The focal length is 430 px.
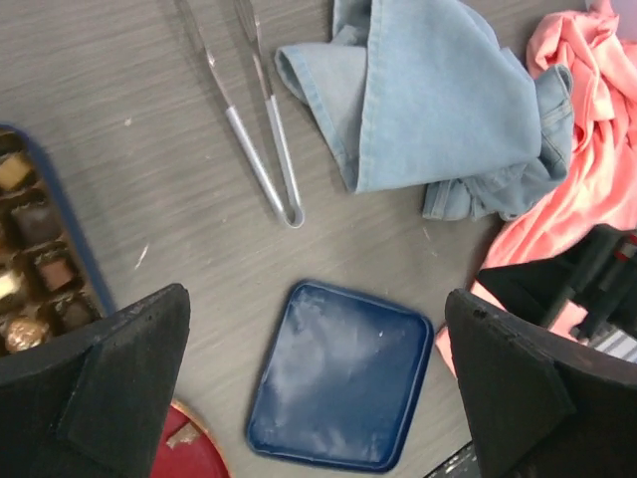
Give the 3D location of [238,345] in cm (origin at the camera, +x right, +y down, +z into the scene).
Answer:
(-8.0, 10.6, 43.1)

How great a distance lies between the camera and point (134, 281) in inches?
15.60

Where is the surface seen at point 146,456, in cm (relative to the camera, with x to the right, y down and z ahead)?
(-4.6, 5.8, 11.3)

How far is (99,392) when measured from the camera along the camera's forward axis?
8.9 centimetres

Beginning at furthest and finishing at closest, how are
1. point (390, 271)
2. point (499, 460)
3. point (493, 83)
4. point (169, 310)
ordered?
point (390, 271)
point (493, 83)
point (169, 310)
point (499, 460)

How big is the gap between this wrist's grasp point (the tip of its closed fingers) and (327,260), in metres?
0.32

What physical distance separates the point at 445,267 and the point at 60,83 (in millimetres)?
439

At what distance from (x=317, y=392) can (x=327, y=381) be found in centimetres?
1.6

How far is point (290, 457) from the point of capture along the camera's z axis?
448 millimetres

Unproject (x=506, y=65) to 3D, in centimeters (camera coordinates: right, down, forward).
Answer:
(18.4, -17.0, 41.7)

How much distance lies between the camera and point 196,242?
1.362 feet

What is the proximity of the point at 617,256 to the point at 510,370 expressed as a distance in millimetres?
265

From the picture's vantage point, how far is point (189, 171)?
1.353 feet

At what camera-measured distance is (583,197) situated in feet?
1.92

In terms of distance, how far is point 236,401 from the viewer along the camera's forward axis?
1.411 feet

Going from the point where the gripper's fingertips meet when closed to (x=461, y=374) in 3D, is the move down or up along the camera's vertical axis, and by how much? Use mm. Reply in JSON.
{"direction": "down", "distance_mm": 23}

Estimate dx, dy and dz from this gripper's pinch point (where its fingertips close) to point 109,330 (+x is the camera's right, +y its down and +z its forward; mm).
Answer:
(-48, 2, -49)

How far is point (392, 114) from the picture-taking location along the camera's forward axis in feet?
1.42

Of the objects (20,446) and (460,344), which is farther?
(460,344)

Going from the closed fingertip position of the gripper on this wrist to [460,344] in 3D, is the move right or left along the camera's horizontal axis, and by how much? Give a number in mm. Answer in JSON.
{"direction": "right", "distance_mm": 45}

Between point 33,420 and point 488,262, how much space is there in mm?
514

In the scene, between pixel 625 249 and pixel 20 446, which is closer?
pixel 20 446

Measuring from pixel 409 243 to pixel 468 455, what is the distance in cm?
28.3

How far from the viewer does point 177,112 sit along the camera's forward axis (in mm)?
408

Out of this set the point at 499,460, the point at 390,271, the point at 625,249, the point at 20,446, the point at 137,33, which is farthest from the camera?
the point at 390,271

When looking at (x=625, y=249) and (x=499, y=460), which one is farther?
(x=625, y=249)

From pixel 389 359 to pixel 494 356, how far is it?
0.40 m
